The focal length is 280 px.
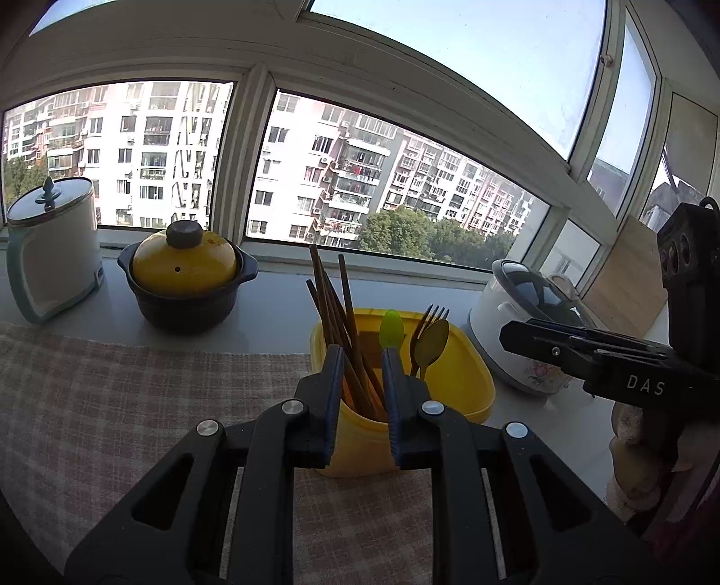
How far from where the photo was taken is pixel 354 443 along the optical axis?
0.159m

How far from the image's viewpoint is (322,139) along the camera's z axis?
43.7 cm

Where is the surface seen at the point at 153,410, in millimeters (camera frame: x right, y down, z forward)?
(-214, 130, 203)

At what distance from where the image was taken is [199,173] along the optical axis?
39.4 cm

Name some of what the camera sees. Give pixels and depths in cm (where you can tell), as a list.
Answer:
- yellow plastic container (455, 387): 23.8 cm
- flowered rice cooker (497, 309): 41.1 cm
- fork (430, 317): 25.4 cm
- wooden board (626, 279)
- checked cloth (113, 396)
- white electric pot (52, 257)

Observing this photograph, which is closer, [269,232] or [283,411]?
[283,411]

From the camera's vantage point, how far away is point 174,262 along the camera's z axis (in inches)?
10.41

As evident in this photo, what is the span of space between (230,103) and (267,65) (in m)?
0.094

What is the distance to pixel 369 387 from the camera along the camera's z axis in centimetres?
20.3

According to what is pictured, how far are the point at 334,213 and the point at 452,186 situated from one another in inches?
10.95

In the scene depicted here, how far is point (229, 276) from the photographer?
31.5 cm

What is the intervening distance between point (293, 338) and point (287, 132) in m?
0.335

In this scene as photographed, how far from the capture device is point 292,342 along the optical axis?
1.194 feet

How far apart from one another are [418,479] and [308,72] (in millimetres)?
538

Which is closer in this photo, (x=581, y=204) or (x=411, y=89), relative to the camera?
(x=411, y=89)

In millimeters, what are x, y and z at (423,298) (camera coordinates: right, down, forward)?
(136, 30, 592)

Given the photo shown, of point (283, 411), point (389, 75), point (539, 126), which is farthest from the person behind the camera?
point (539, 126)

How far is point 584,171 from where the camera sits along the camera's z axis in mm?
608
